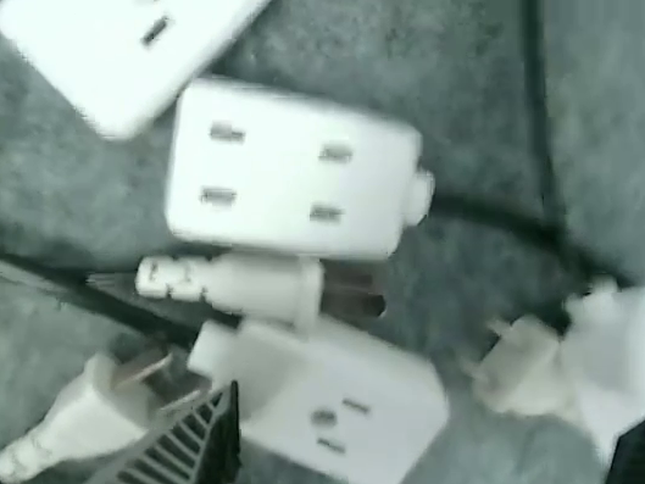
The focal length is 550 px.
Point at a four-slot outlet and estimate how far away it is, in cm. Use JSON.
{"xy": [292, 170], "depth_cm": 9.9}
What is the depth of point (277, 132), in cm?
9.6
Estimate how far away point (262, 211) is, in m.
0.100
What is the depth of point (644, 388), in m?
0.120
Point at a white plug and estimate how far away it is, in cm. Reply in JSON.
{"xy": [248, 282], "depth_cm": 11.3}
